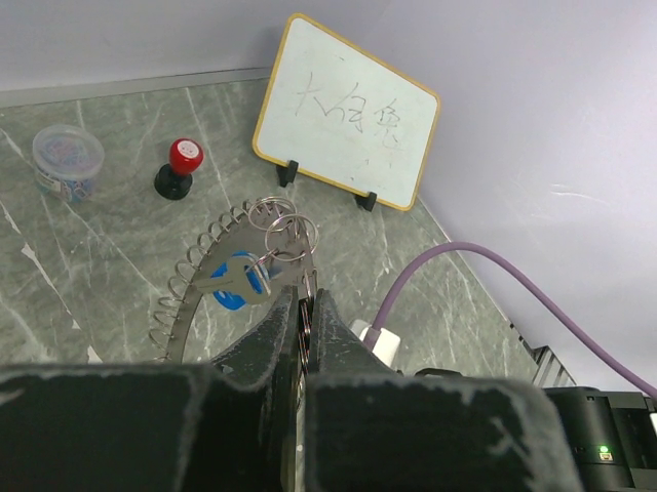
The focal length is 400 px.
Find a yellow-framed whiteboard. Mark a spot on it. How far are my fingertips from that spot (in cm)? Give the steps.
Where the fingertips would meet: pixel (330, 299), depth ≈ 14.9 cm
Yellow-framed whiteboard: pixel (341, 113), depth ≈ 61.2 cm
Ahead = object depth - fingertip depth = 61.2 - 14.9 = 46.3 cm
Right of the fingertips ≈ 2.0 cm
Down from the fingertips ≈ -22.5 cm
Total distance = sqrt(ahead^2 + right^2 + down^2) = sqrt(46.3^2 + 2.0^2 + (-22.5)^2) = 51.5 cm
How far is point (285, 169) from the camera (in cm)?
57.9
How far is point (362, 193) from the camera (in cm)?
64.8
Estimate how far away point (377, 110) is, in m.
0.64
